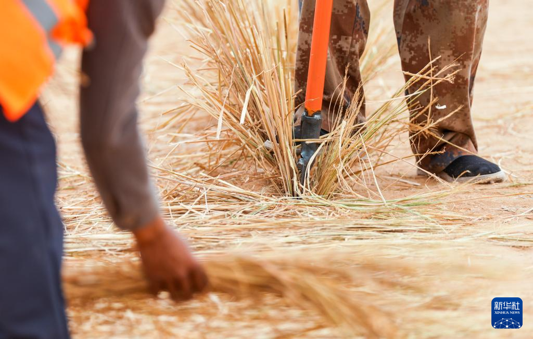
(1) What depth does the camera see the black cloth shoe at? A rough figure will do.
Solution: 2.8 m.
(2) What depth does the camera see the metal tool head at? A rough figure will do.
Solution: 2.5 m.
